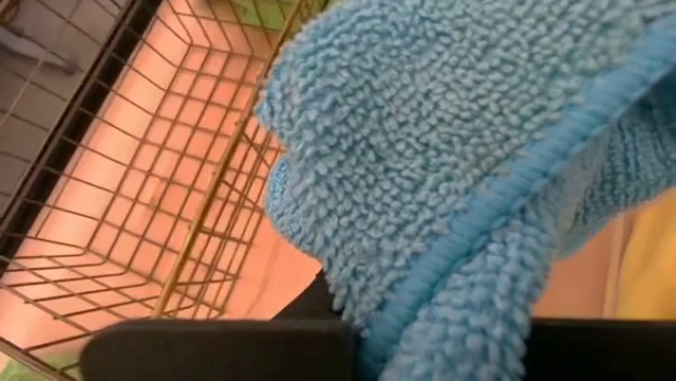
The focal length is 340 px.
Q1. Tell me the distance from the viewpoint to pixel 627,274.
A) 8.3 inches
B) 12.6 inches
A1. A

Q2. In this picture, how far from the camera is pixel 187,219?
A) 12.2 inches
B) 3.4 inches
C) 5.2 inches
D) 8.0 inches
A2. A

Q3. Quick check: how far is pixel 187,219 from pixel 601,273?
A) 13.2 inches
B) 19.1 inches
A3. A

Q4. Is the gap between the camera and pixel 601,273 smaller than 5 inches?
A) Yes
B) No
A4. B

